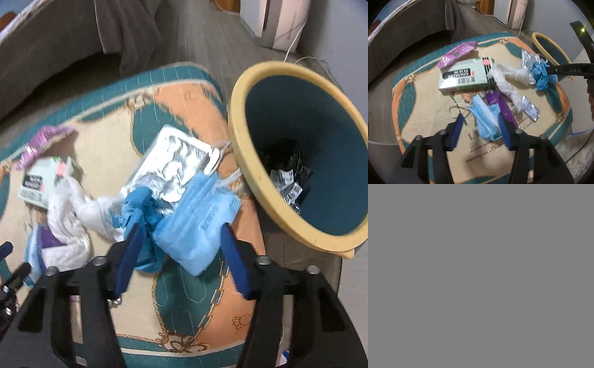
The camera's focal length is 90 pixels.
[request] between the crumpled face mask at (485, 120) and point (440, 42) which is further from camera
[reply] The more distant is point (440, 42).
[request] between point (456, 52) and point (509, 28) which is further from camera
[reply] The more distant is point (509, 28).
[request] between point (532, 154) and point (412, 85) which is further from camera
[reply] The more distant is point (412, 85).
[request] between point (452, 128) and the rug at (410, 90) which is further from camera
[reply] The more distant is the rug at (410, 90).
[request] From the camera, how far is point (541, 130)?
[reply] Around 14.8 cm.
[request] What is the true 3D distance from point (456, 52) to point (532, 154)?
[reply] About 29.4 cm, straight-line.
